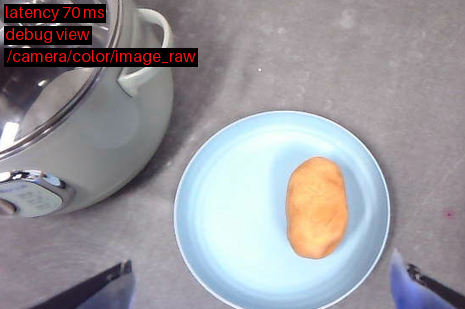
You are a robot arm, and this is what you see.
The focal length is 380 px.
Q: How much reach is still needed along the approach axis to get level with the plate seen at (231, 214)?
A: 23.3cm
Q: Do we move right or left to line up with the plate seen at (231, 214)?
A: Left
